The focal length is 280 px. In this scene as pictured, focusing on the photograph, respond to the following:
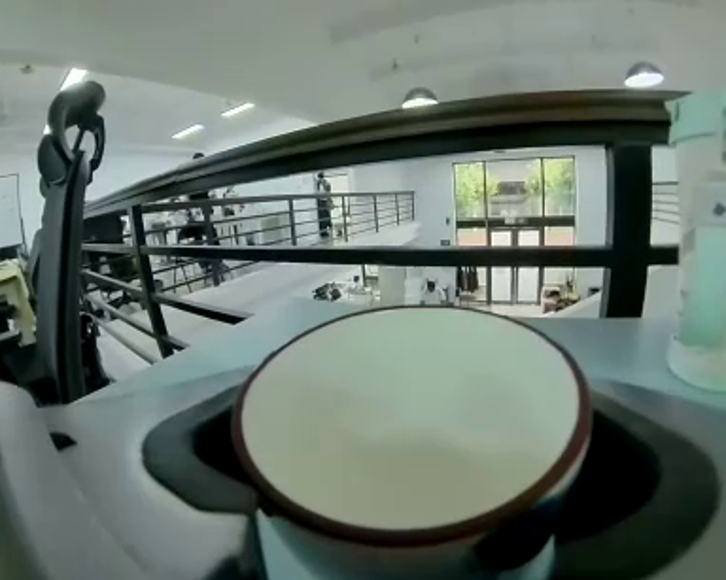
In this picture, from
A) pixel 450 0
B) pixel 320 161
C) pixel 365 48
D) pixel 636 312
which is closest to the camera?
pixel 636 312

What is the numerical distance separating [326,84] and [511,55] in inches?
122.03

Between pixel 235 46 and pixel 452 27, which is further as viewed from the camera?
pixel 452 27

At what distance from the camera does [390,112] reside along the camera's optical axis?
37.3cm

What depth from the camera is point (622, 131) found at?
239 mm

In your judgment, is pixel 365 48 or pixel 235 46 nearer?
pixel 235 46

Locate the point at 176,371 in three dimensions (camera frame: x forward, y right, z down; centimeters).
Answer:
(25.4, -17.3, 8.0)

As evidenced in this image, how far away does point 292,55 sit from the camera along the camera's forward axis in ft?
10.06

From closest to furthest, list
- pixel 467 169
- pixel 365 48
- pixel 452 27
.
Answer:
pixel 452 27 < pixel 365 48 < pixel 467 169

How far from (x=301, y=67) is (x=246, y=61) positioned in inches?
37.30

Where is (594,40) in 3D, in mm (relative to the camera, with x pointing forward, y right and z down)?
(2294, 3310, -3549)

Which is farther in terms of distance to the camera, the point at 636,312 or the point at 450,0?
the point at 450,0

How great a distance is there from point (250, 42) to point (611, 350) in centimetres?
404.6

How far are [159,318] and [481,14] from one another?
15.144ft

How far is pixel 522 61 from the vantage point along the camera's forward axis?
10.704 ft

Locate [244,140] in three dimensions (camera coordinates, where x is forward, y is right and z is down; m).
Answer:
(5.811, -2.796, -3.249)

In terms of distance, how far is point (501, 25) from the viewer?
2.60 metres

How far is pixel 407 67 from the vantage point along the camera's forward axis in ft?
12.98

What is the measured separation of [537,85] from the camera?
3859 mm

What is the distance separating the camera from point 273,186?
18.379 ft

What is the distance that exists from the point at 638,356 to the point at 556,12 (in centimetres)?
463.7

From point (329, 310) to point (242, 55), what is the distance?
12.244 feet

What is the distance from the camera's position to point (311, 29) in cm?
300.8
